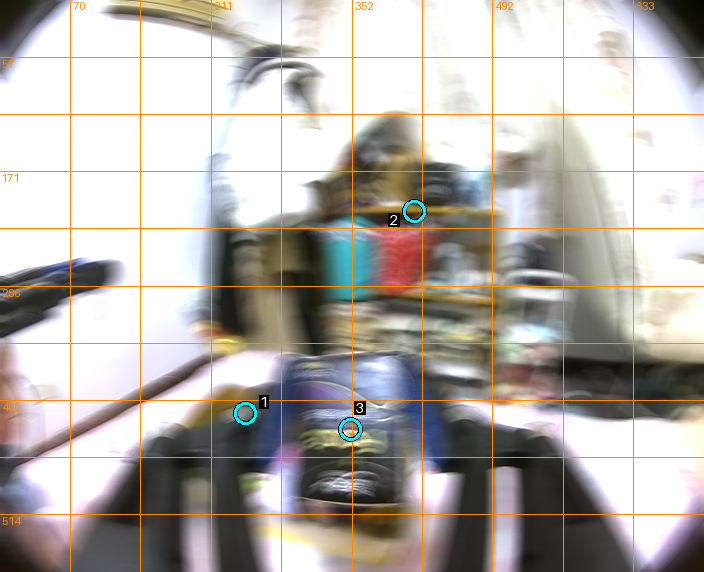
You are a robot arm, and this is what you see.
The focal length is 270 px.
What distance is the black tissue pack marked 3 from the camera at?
9.1 centimetres.
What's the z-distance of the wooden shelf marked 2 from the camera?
93.6 centimetres.
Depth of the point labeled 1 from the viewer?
7.4 centimetres.
